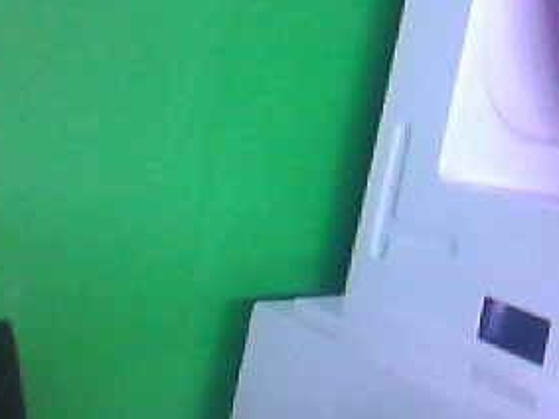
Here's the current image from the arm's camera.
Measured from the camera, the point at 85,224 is 26.9 cm away.
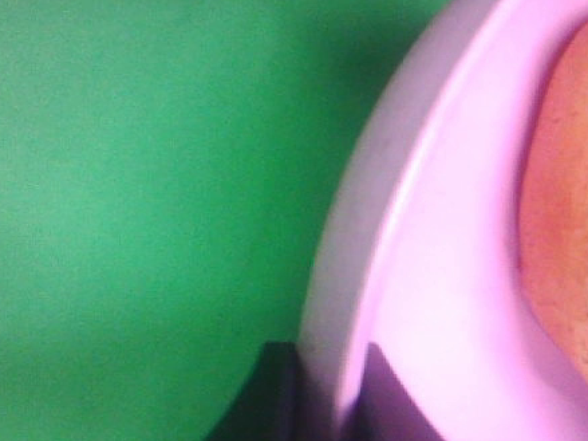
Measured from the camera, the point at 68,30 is 16.5 cm away.
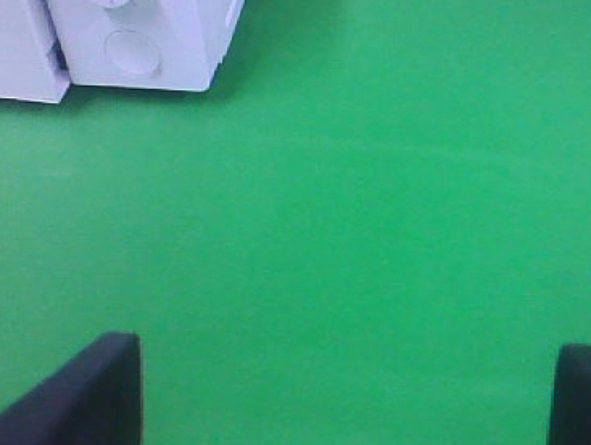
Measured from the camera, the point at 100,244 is 46.5 cm away.
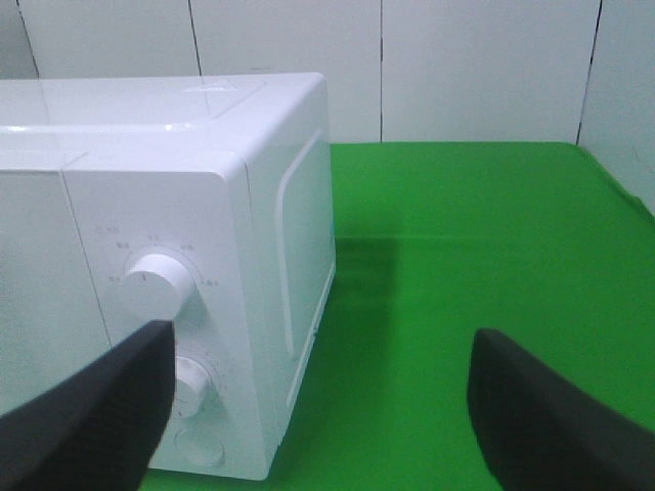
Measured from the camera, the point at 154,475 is 38.4 cm away.
